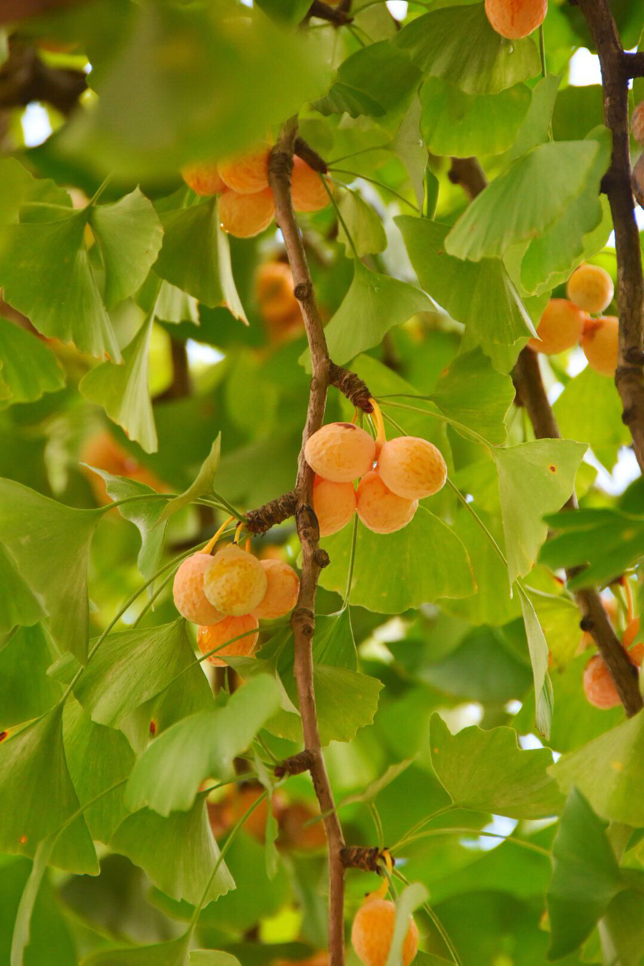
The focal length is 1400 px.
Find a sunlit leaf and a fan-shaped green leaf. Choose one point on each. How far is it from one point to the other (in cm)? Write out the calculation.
Sunlit leaf: at (494, 772), depth ≈ 51.3 cm
Fan-shaped green leaf: at (522, 200), depth ≈ 46.2 cm
Gap in the image plane ≈ 20.0 cm
Depth gap = 51.3 − 46.2 = 5.1 cm
Distance = √(gap in the image plane² + depth gap²) = √(20.0² + 5.1²) = 20.6 cm
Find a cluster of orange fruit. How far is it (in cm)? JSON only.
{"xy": [253, 189], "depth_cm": 60.2}
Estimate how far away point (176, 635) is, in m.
0.53
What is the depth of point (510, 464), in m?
0.55
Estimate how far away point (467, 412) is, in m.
0.61
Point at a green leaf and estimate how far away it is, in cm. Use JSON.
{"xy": [578, 877], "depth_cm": 44.9}
